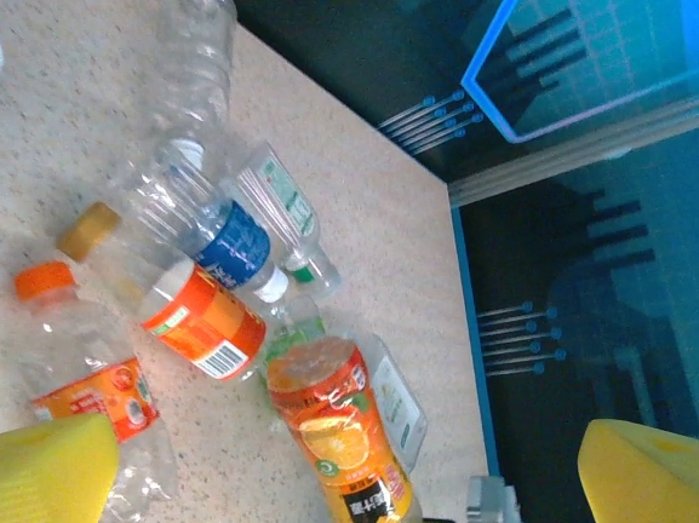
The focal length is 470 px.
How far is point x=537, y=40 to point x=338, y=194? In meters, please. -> 0.324
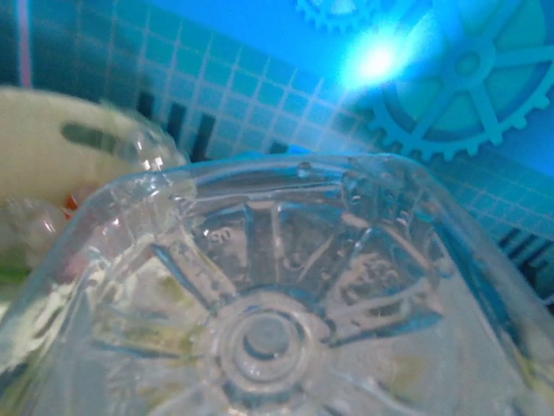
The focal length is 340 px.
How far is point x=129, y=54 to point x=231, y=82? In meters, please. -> 0.131
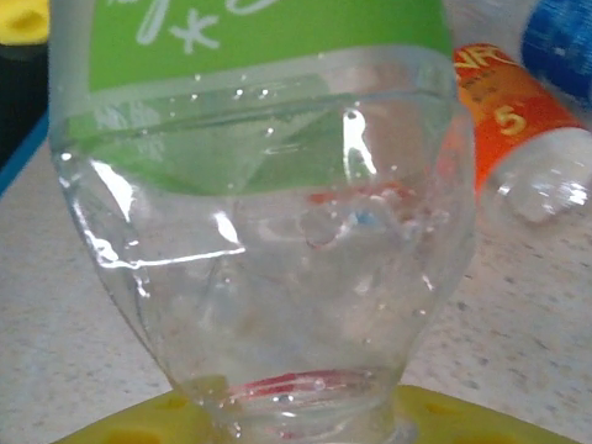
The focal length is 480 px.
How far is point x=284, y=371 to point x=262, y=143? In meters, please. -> 0.031
